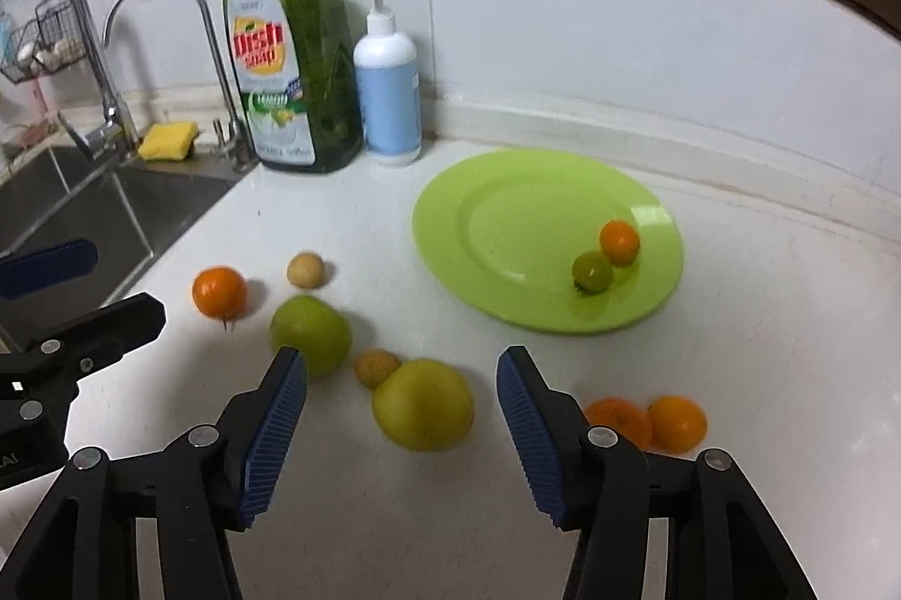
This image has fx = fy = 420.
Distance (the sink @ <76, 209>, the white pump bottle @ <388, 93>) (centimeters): 49
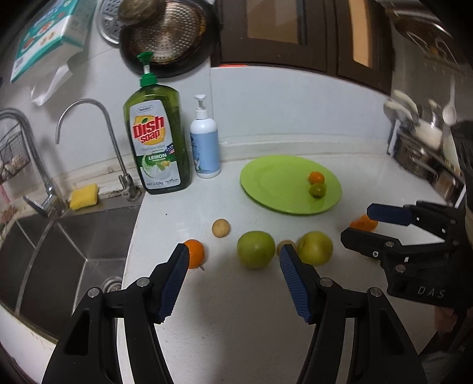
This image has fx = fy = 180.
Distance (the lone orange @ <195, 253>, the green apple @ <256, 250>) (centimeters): 8
